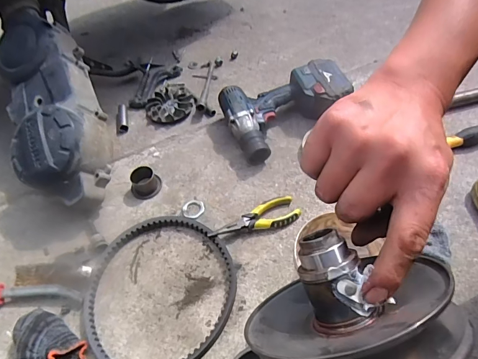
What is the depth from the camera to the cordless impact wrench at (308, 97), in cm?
74.4
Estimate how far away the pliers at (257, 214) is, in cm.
61.9
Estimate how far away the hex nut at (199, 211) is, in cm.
66.0
